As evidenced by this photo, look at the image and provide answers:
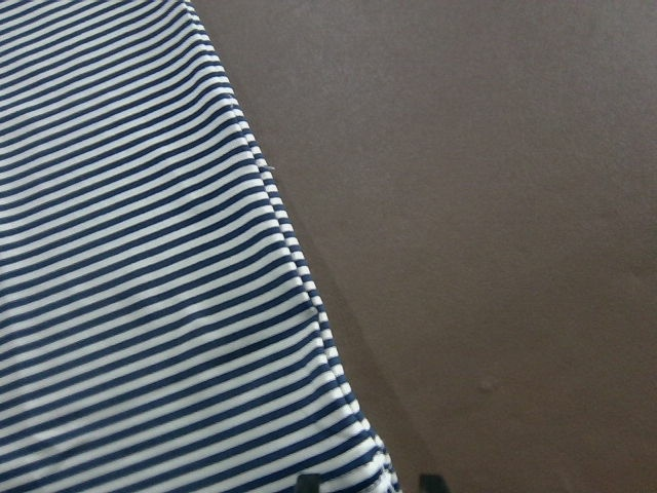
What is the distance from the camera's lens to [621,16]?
0.638 feet

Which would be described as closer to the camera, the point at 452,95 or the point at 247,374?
the point at 247,374

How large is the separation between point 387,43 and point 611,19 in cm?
9.2

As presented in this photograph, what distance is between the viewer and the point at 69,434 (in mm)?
174

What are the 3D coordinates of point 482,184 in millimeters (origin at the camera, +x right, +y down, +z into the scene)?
(59, -23, 183)

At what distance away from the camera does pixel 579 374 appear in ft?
0.525

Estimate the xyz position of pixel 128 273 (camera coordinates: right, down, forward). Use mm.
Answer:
(-80, 11, 190)

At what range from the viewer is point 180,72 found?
0.697 ft

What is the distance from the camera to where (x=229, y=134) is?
0.197 m

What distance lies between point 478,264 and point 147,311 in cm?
12.7

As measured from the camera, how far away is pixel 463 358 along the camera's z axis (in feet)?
0.545

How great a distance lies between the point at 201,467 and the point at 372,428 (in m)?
0.061

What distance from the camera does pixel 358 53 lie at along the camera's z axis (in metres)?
0.206

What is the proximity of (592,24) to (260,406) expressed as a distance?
0.201 metres

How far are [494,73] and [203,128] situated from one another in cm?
12.3

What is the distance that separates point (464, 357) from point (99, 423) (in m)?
0.135

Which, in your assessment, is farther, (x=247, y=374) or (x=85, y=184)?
(x=85, y=184)

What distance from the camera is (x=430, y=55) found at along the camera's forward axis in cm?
20.1

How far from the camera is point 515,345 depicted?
0.165 meters

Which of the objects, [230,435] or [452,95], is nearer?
[230,435]

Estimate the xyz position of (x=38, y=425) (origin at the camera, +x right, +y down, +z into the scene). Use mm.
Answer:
(-109, 68, 177)
